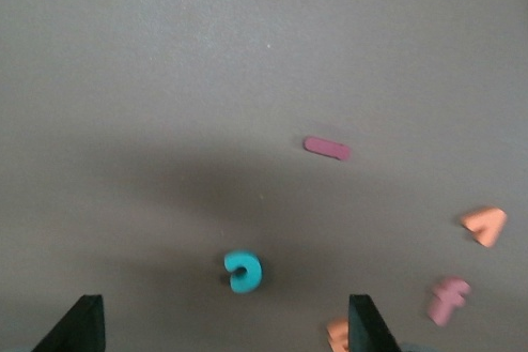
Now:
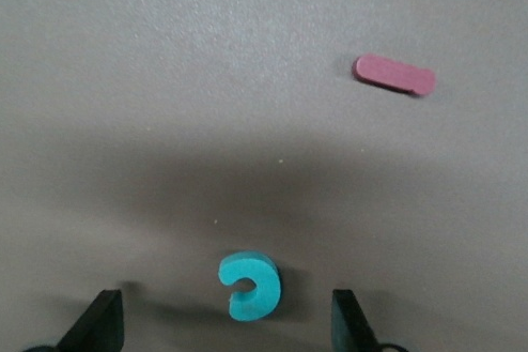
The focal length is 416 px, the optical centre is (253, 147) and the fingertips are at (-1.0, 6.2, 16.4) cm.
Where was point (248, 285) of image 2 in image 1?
[242, 271]
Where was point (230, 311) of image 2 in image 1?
[231, 286]
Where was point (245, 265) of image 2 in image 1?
[241, 259]
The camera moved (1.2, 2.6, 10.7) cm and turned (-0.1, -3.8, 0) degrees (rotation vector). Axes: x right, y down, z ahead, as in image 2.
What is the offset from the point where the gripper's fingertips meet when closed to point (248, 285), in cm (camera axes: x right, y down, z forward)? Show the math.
Match in image 1: (242, 271)
Lens distortion: small, but the point shifts too little to triangulate reliably
Estimated depth ~ 16.0 cm
Right of the camera = (x - centre x) * depth / focal length = (248 - 253) * 16.0 / 416 = -0.2 cm
Down from the camera = (y - centre y) * depth / focal length = (285 - 147) * 16.0 / 416 = 5.3 cm
From the fingertips = (right, down, depth) - fingertips = (-0.2, 5.3, 16.0) - (-1.0, 6.2, 16.4) = (0.8, -0.9, -0.4) cm
Would the fingertips close on that exact spot? yes
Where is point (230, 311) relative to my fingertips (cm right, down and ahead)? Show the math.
Match in image 1: (231, 286)
Lens distortion: small
Corrected for the turn = (231, 286) rotated by (0.1, 3.8, 0) degrees = (259, 285)
Disparity in x = 259 - 230 = 29 px
Pixels from centre = 259 - 253 = 6 px
Depth = (focal length * move right - pixels from centre * move ahead) / disparity = (416 * 1.2 - 6 * 10.7) / 29 = (499.2 - 64.2) / 29 = 435 / 29 = 15.0 cm
Right of the camera = (x - centre x) * depth / focal length = (230 - 253) * 15.0 / 416 = -0.8 cm
Down from the camera = (y - centre y) * depth / focal length = (311 - 147) * 15.0 / 416 = 5.9 cm
From the fingertips = (right, down, depth) - fingertips = (-0.8, 5.9, 15.0) - (-1.0, 6.2, 16.4) = (0.2, -0.3, -1.4) cm
Would the fingertips close on that exact spot? yes
